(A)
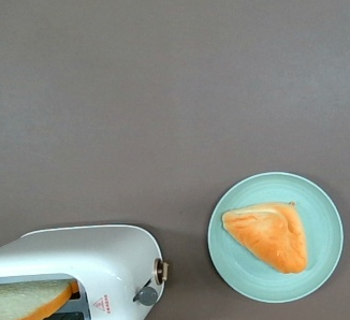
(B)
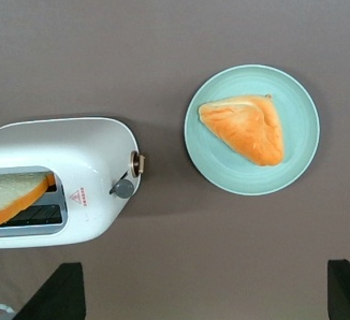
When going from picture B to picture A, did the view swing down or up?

Up

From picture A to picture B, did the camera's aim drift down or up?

Down

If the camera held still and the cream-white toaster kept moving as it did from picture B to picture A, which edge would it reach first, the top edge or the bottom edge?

The bottom edge

